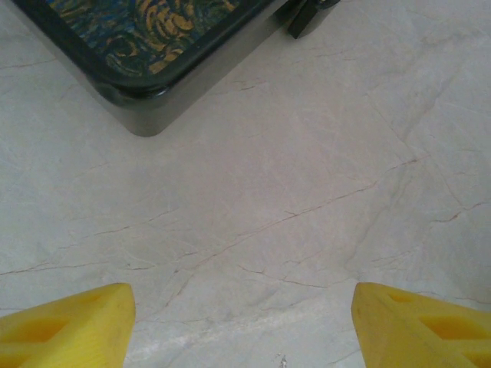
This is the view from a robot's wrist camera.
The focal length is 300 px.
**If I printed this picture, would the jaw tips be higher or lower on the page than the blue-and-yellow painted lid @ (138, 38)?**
lower

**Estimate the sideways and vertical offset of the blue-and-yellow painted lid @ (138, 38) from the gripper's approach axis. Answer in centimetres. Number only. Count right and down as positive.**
(-2.7, -7.2)

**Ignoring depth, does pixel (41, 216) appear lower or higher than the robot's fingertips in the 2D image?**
higher

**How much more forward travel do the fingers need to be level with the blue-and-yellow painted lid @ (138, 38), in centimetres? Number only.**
1.7

